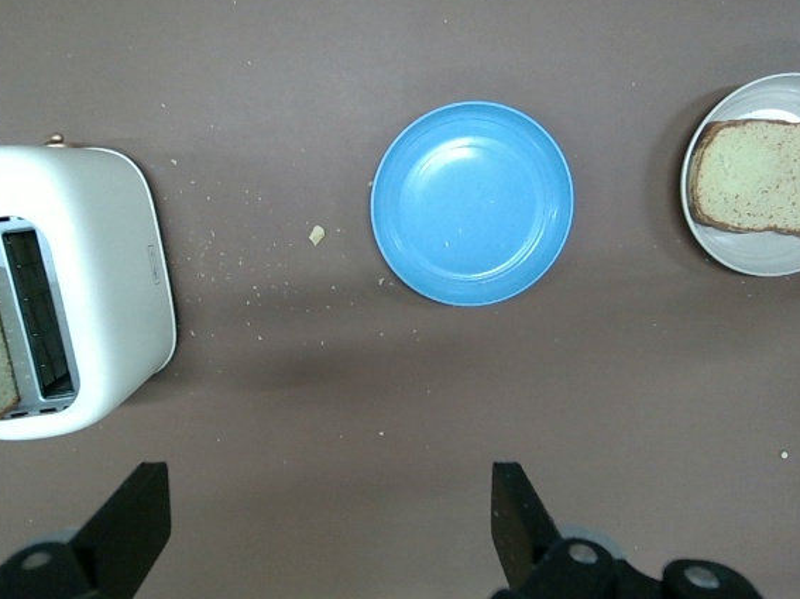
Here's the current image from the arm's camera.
### gripper close to the plate at 473,182: should it move right or left to back off?
Left.

### Name the horizontal side of the gripper, as seen in the picture, where the toaster at 59,221 is.
Left.

### Gripper should back off from the plate at 473,182. Down or up in the image?
Down.

